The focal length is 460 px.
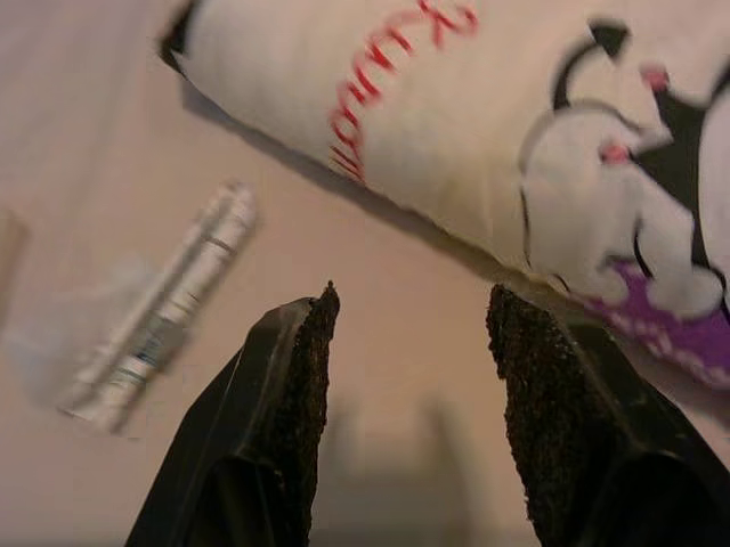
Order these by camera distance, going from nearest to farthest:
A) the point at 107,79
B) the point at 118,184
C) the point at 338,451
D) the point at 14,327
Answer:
the point at 338,451 < the point at 14,327 < the point at 118,184 < the point at 107,79

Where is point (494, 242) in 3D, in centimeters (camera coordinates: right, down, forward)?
(6.1, -1.3, 21.7)

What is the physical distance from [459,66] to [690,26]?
0.308 feet

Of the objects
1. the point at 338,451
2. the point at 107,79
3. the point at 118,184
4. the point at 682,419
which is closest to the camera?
the point at 682,419

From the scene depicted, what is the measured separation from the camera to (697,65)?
0.586 feet

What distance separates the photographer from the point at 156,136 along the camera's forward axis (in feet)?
1.126

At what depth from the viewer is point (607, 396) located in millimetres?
63

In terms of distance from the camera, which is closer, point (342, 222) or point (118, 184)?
point (342, 222)

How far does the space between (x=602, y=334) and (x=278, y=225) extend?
8.89 inches

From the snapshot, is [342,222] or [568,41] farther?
[342,222]

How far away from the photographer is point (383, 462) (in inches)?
8.08

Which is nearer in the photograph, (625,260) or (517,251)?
(625,260)

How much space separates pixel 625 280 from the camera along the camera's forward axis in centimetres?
18.1

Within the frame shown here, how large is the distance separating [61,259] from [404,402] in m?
0.225

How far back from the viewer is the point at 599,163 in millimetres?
178

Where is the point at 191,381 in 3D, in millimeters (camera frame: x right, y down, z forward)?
(-87, 56, 230)

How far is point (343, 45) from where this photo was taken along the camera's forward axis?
0.238 meters

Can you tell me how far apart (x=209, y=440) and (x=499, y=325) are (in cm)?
7.2

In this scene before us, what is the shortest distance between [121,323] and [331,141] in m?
0.142

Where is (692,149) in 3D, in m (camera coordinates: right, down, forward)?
(0.119, -0.044, 0.166)

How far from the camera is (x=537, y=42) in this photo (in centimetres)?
20.7

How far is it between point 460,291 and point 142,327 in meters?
0.162

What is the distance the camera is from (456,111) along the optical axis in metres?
0.209
